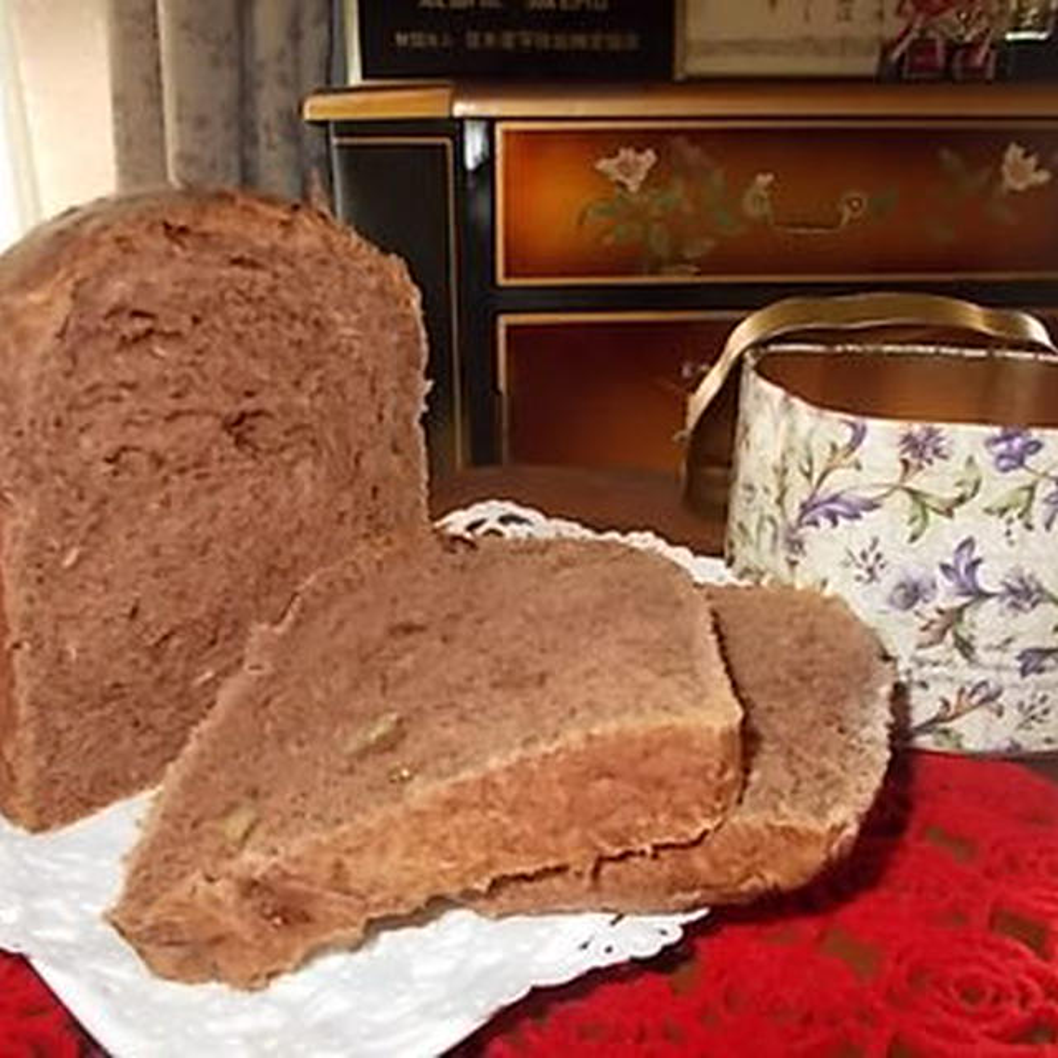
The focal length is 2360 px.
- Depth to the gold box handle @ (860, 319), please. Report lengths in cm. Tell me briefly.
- 83.4cm or so.
